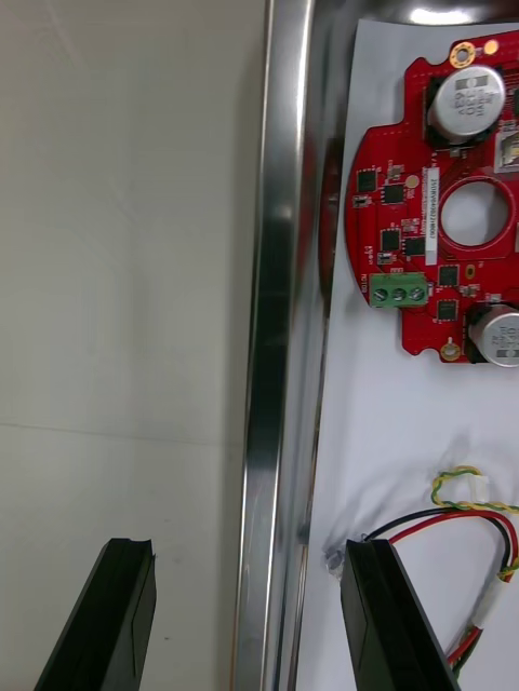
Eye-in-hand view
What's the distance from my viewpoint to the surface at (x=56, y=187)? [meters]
From the lens, the surface at (x=56, y=187) is about 0.141m away.
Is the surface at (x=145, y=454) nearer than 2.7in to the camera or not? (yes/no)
No
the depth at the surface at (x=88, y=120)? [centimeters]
The range from the camera to the surface at (x=88, y=120) is 13.4cm.
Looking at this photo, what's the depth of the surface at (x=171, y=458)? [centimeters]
The range from the camera to the surface at (x=171, y=458) is 16.2cm.
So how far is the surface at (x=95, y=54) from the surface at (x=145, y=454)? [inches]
The surface at (x=95, y=54) and the surface at (x=145, y=454) are 5.3in apart.
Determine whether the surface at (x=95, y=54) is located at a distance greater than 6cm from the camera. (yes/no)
Yes
